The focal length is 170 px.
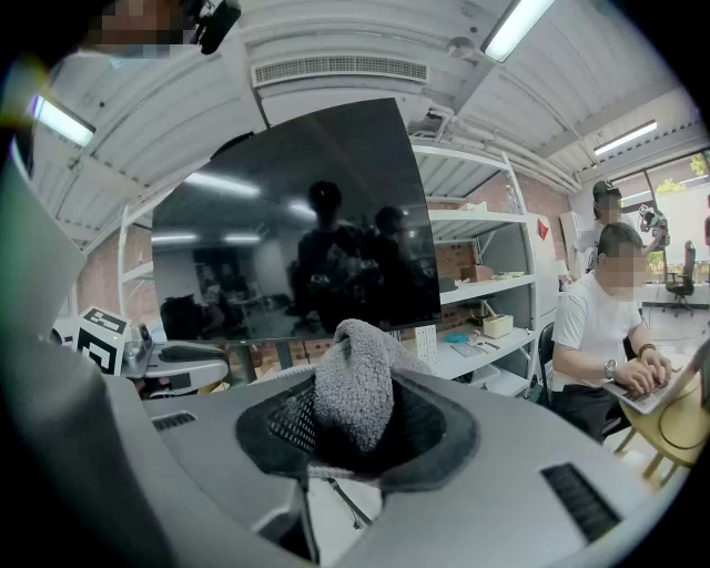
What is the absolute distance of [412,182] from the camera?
409mm

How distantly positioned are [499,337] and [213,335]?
5.508 ft

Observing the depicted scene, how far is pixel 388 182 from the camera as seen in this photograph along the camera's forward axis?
0.415 meters

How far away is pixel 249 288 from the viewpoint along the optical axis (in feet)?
1.608

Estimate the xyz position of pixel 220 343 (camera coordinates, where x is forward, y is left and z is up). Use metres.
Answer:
(0.521, 0.541, -0.230)

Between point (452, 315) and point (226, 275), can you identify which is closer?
point (226, 275)

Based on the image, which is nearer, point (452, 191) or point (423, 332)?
point (423, 332)

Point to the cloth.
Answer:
[352,372]

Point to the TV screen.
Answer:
(294, 223)

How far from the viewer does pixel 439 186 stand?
4.280ft

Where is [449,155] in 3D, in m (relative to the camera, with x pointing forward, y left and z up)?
(0.837, -0.577, 0.821)

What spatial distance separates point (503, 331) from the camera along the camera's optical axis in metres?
0.992

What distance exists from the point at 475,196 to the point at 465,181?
40.1cm

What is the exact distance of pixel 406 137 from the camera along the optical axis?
0.395 m

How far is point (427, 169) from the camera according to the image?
1030 mm

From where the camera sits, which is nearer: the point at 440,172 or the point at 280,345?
the point at 280,345

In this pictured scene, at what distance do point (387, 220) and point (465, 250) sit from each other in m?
1.540

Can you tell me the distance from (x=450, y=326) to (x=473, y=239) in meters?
0.937

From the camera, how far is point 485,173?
3.413 feet
